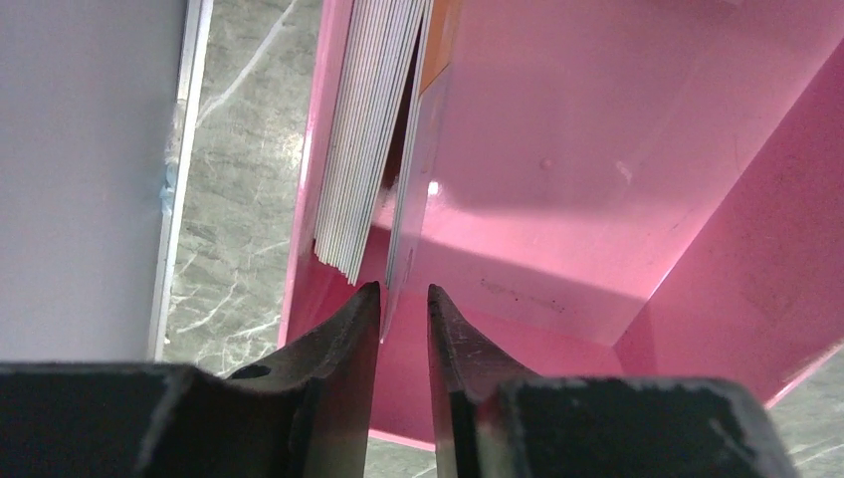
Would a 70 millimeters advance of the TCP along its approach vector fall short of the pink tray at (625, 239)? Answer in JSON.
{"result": false}
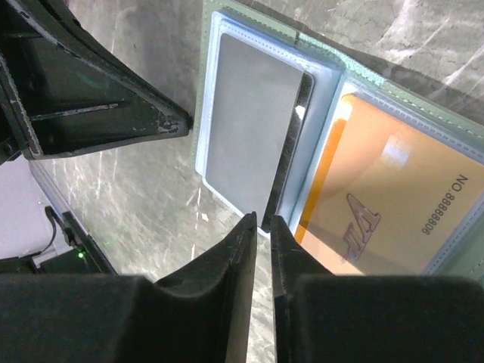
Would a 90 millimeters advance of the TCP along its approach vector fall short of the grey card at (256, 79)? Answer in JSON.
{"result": false}
